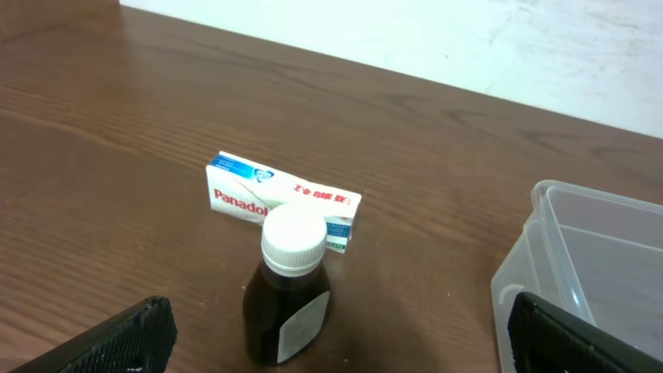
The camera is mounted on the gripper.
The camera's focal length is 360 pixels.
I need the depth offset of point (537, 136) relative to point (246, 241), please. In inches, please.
8.0
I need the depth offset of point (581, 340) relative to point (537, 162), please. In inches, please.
-15.0
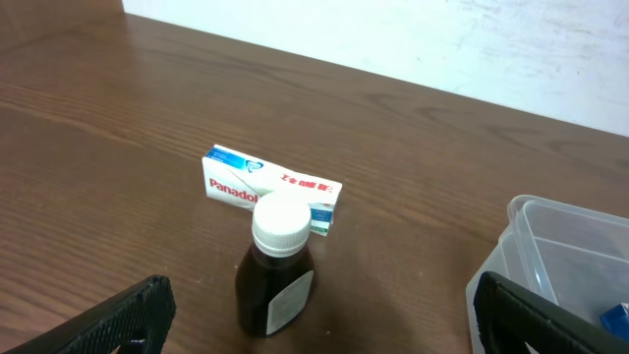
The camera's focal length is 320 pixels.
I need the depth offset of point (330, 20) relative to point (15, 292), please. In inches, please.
12.7
